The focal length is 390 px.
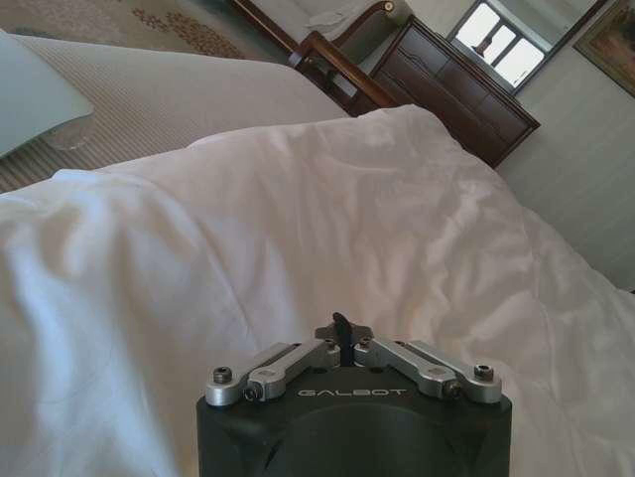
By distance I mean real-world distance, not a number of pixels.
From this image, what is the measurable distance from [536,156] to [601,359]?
9.288ft

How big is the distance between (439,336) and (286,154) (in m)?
0.231

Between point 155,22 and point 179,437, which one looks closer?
point 179,437

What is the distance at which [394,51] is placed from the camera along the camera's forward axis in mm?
2739

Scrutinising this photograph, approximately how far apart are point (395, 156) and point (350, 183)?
25.5cm

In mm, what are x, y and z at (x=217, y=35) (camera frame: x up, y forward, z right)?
(1409, 2623, -687)

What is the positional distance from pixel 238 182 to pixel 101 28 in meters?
1.954

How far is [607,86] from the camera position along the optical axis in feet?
9.008

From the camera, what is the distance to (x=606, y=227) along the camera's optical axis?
3.033 meters

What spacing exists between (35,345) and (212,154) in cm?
18.7

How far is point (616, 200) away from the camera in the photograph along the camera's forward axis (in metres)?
2.950

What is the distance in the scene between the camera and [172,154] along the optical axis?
0.980 ft

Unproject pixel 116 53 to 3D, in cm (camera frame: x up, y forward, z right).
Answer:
(37.3, 75.8, -39.7)

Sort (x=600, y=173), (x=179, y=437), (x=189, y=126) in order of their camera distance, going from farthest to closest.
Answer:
(x=600, y=173), (x=189, y=126), (x=179, y=437)

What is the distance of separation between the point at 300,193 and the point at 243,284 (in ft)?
0.431

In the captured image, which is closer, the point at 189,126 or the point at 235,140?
the point at 235,140

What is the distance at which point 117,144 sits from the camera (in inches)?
22.48

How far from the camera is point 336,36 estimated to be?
2.593 meters

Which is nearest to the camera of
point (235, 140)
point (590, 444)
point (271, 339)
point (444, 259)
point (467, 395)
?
point (467, 395)

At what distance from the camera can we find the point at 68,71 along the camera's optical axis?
0.626 m

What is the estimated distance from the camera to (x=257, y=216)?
28.8cm

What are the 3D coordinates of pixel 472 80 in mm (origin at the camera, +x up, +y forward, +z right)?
(1099, 2622, 1033)
